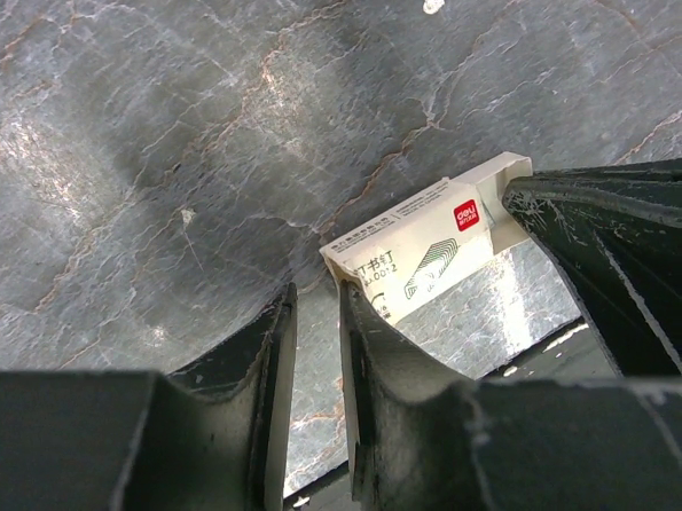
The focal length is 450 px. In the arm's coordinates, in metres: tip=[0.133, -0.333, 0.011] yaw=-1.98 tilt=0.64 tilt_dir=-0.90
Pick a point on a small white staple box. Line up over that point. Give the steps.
Small white staple box: at (425, 244)
Spot straight below the gripper: (310, 289)
Error right in the picture ≈ 0.034 m
Error up in the picture ≈ 0.018 m
Picture right, in the arm's axes = (cos(yaw), sin(yaw)) = (cos(-1.98), sin(-1.98)) = (-0.398, -0.917)
Picture up, in the arm's axes = (-sin(yaw), cos(yaw)) = (0.917, -0.398)
Move = error right × picture right + error up × picture up = 0.034 × (-0.398, -0.917) + 0.018 × (0.917, -0.398) = (0.003, -0.038) m
Goal = tip + move = (0.133, -0.333) + (0.003, -0.038) = (0.136, -0.371) m
Distance to move = √(0.003² + (-0.038)²) = 0.038 m
Already lined up (within 0.02 m)? 0.038 ≥ 0.02, so no
